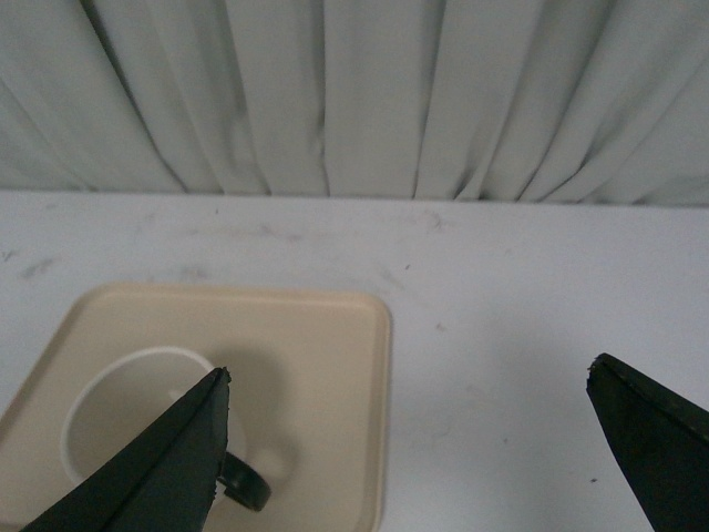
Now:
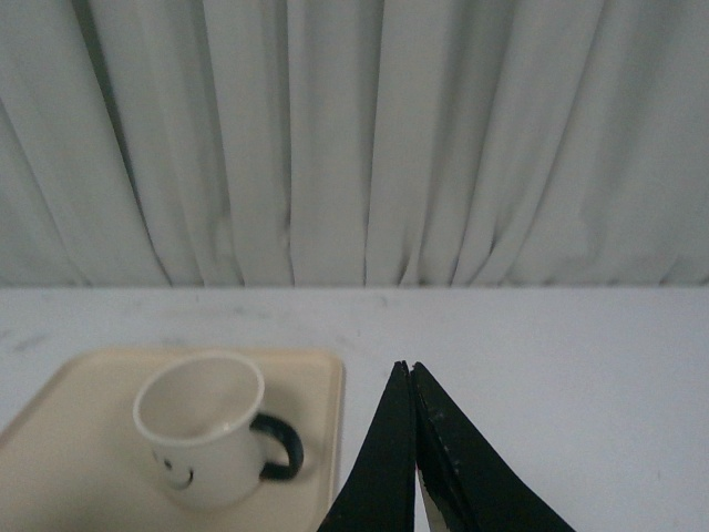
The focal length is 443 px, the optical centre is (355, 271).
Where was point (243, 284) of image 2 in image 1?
[269, 193]
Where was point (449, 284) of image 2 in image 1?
[517, 199]
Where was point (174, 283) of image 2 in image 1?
[189, 189]
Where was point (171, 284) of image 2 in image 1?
[185, 190]
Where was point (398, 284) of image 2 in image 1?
[455, 197]
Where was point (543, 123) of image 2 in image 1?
out of view
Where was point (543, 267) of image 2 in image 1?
[644, 184]
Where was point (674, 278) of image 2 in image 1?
out of view
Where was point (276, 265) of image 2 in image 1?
[307, 174]
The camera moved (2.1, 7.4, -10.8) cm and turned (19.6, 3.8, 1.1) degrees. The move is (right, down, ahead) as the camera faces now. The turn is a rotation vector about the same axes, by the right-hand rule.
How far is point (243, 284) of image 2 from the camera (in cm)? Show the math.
Same point in image 1: (269, 193)
Lens distortion: small
With the camera's turn undone = (269, 193) rotated by (-19.6, -3.8, -1.1) degrees = (238, 348)
Shift in y = 348 - 284 = 64 px
Pixels from centre = 348 - 271 = 77 px
Depth = (focal length · move down - pixels from centre · move ahead) / shift = (443 · 7.4 - 77 · (-10.8)) / 64 = (3278.2 - (-831.6)) / 64 = 4109.8 / 64 = 64.2 cm
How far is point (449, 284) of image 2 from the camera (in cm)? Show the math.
Same point in image 1: (517, 199)
Lens distortion: small
With the camera's turn undone = (517, 199) rotated by (-19.6, -3.8, -1.1) degrees = (485, 349)
Shift in y = 349 - 284 = 65 px
Pixels from centre = 349 - 271 = 78 px
Depth = (focal length · move down - pixels from centre · move ahead) / shift = (443 · 7.4 - 78 · (-10.8)) / 65 = (3278.2 - (-842.4)) / 65 = 4120.6 / 65 = 63.4 cm
